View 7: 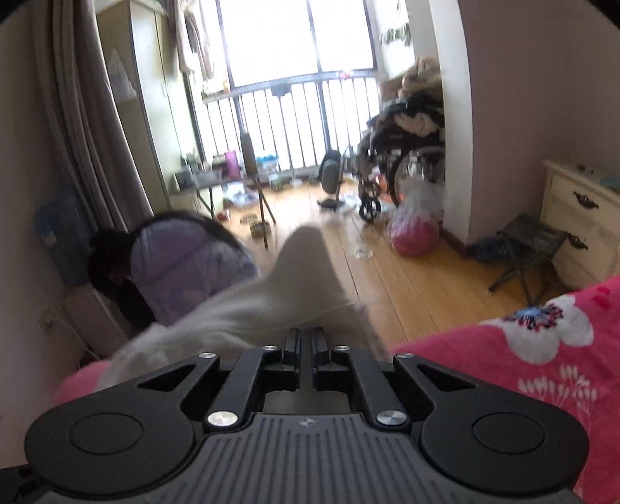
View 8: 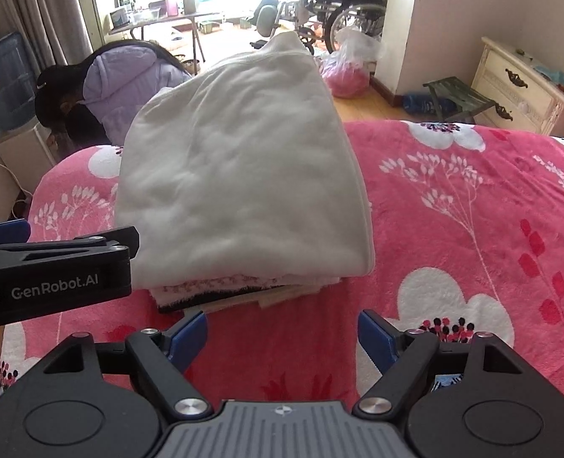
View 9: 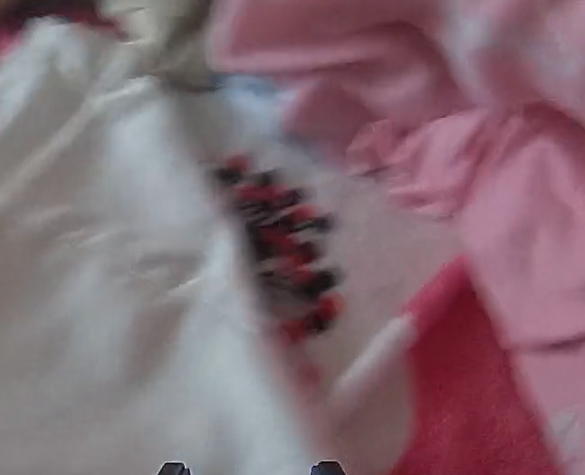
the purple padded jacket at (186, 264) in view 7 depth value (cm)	69.8
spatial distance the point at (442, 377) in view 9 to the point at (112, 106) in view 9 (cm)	19.3
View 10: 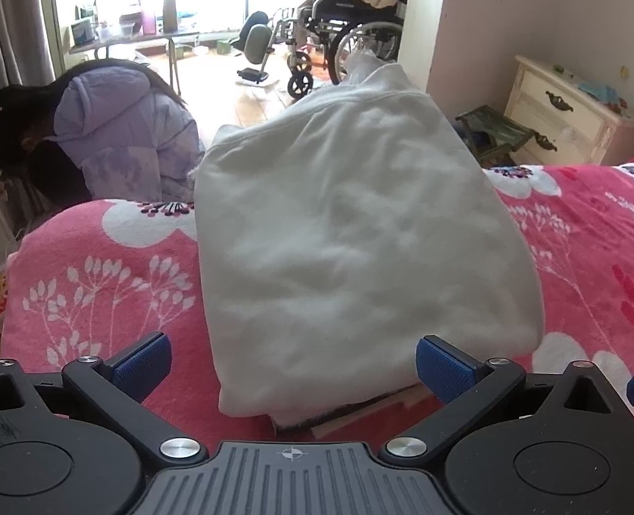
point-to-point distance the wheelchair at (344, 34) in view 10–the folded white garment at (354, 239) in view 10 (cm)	169.6
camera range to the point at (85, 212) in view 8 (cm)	36.5
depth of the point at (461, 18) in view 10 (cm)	122.2
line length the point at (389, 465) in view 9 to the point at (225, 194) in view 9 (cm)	13.3
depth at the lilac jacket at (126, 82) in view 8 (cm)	71.0
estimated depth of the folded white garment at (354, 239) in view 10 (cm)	23.8
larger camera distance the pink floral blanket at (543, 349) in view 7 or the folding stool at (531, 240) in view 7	folding stool
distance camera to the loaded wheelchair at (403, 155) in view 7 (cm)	141.4
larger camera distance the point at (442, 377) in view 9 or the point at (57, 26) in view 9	point at (57, 26) in view 9
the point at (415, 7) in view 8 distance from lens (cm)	106.2
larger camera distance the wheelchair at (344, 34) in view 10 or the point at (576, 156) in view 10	wheelchair at (344, 34) in view 10
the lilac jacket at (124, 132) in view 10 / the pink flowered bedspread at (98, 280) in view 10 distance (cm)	49.6
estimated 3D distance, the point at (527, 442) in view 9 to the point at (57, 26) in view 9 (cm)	30.4
